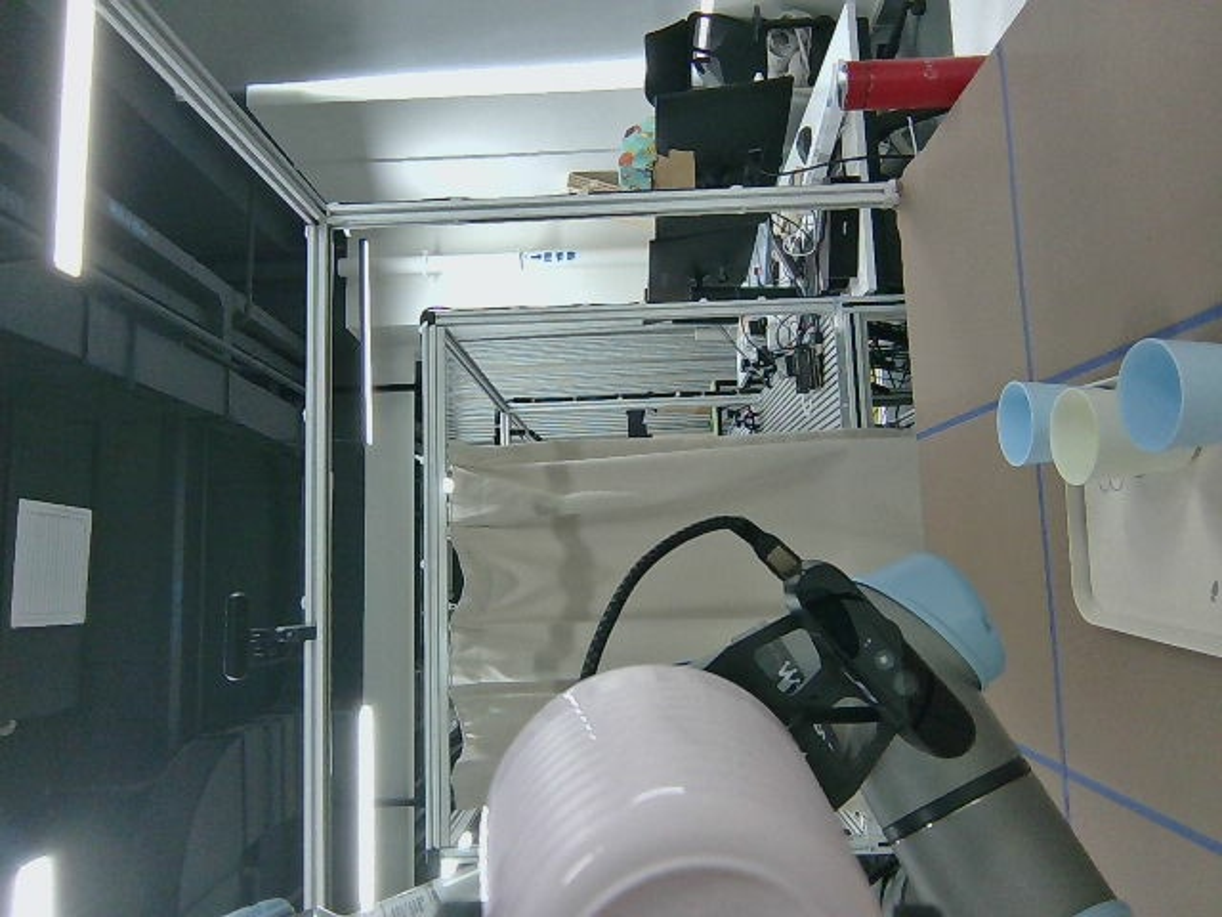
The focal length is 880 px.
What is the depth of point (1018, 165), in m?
0.962
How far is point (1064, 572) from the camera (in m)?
0.893
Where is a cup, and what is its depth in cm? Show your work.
Location: (1169, 377)
Opposite edges: (1170, 341), (1170, 447)
Span in pixels = 447 - 341 = 106 px
Real span ~ 6.8 cm
Depth = focal length * real span / span in pixels = 880 * 6.8 / 106 = 56.5 cm
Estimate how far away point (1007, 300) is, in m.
1.003
